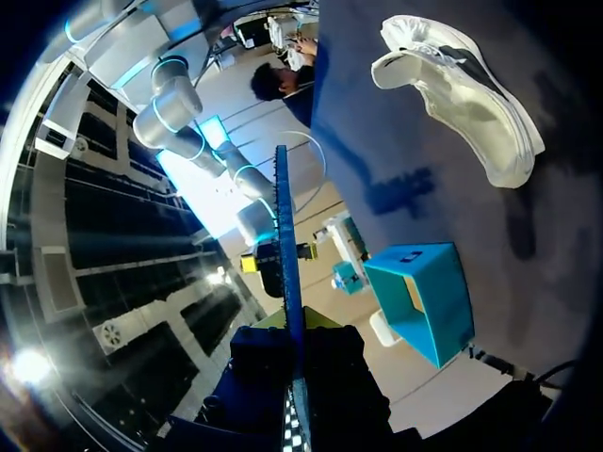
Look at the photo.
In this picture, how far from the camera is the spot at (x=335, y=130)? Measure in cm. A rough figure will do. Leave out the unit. 66
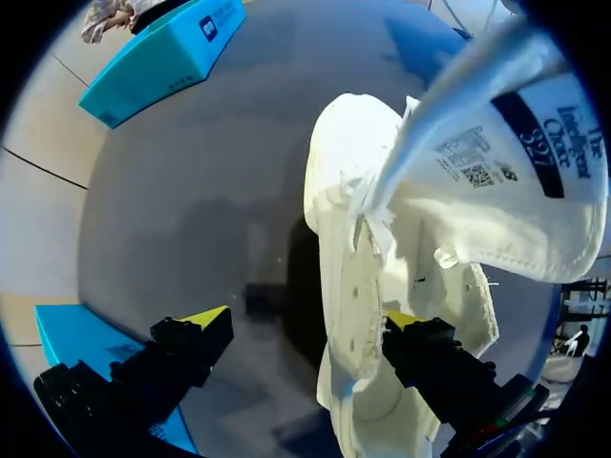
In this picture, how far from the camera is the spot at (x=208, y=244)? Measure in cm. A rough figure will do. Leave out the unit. 18
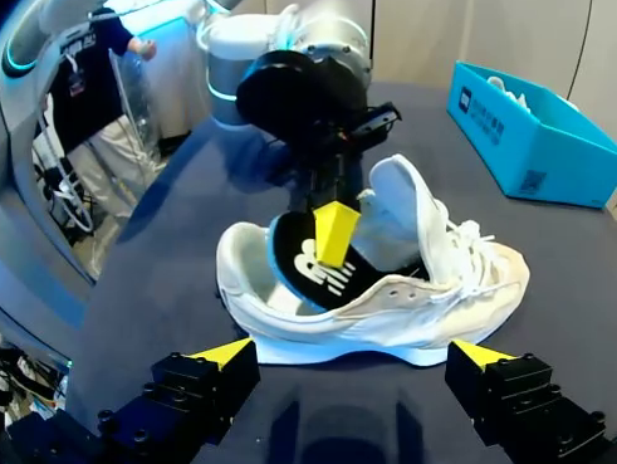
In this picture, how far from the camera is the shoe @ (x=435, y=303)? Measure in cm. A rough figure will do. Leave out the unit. 16
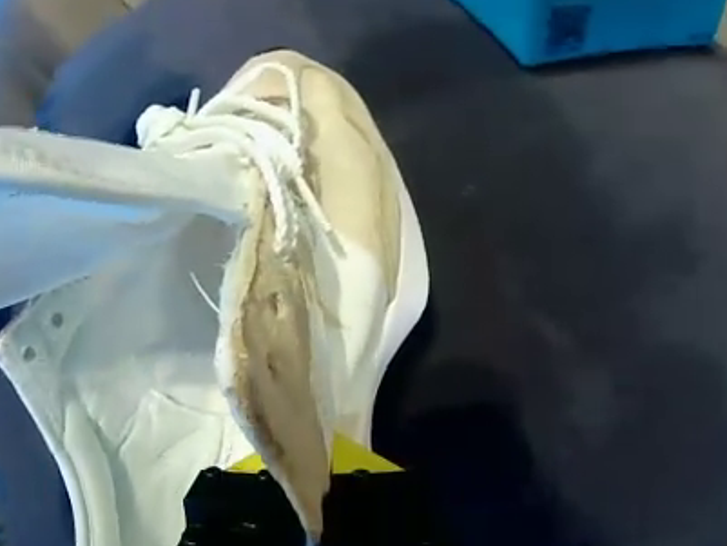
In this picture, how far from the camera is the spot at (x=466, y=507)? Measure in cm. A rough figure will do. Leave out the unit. 17
